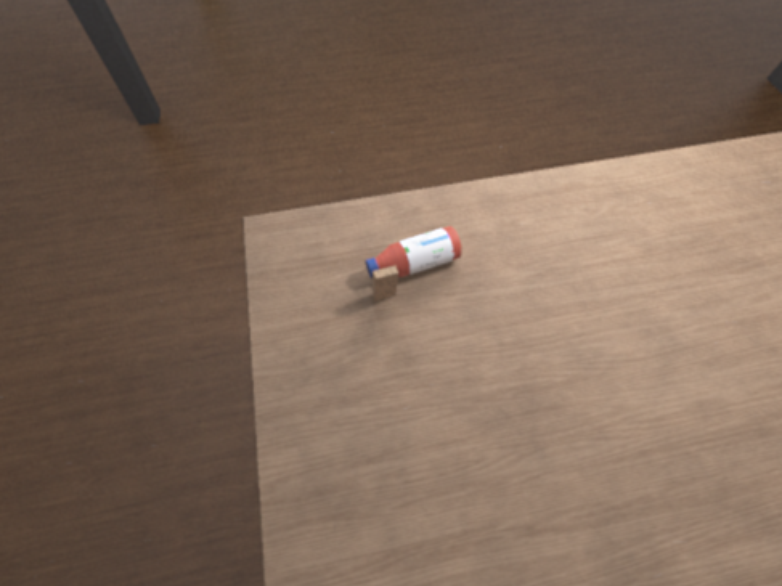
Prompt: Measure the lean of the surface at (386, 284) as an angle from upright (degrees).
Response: 1

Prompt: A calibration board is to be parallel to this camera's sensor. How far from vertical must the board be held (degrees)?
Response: 63

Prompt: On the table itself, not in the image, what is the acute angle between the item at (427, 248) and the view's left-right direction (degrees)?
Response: 21

